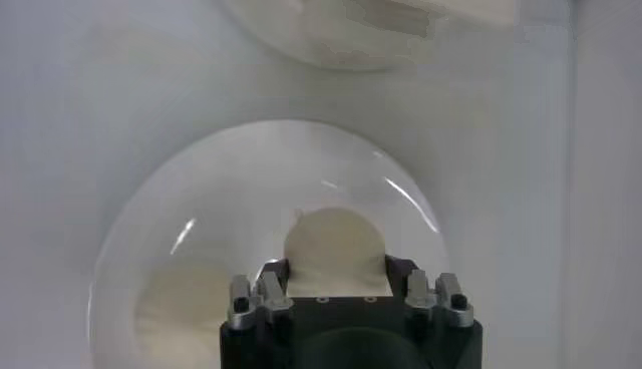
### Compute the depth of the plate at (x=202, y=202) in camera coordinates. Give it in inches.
11.0

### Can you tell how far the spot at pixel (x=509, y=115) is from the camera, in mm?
380

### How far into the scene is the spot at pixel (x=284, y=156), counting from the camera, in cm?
29.4

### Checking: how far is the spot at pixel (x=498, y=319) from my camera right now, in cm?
37.1

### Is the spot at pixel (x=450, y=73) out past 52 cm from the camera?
no

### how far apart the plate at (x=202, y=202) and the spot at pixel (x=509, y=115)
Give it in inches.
13.7

